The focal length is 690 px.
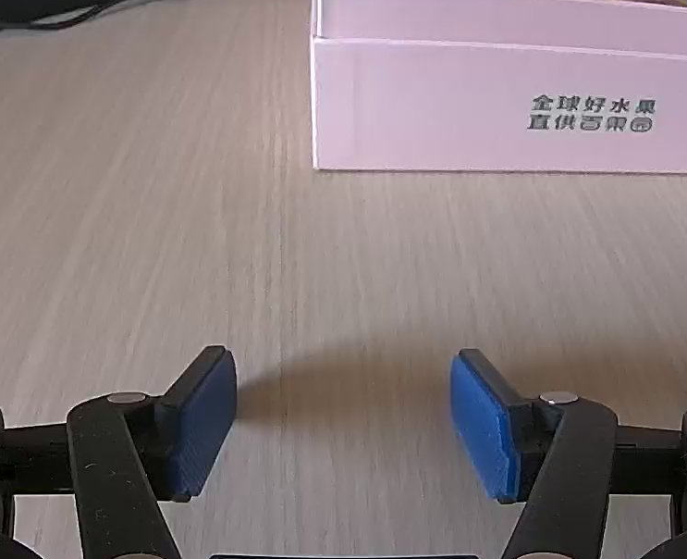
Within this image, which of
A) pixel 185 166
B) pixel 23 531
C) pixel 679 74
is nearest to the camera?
pixel 23 531

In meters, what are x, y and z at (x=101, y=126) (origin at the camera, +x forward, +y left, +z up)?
(0.266, 0.099, 0.061)

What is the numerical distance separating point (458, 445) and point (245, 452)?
0.05 metres

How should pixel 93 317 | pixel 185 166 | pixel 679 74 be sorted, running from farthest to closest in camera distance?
1. pixel 185 166
2. pixel 679 74
3. pixel 93 317

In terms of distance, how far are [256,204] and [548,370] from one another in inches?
4.26

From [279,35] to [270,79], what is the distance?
0.05m

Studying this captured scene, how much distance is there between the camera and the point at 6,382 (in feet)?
0.55

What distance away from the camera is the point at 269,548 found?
0.452 feet

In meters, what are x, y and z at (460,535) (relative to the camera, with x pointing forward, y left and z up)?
(0.140, -0.025, -0.055)

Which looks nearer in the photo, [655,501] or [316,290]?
[655,501]

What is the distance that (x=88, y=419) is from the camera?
9.4cm

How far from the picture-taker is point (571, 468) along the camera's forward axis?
0.08 meters

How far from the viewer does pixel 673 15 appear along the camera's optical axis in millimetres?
200

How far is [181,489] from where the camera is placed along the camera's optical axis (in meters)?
0.10

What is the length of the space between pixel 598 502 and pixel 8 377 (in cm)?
15.0

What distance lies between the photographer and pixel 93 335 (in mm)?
182

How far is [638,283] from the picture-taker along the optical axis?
0.20 m

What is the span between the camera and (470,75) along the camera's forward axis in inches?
8.45

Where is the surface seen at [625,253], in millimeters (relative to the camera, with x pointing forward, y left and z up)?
(208, -90, 7)

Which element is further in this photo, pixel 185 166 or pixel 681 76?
pixel 185 166

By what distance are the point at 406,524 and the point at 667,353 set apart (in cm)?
8.8

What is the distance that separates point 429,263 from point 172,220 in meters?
0.08

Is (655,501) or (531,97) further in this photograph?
(531,97)
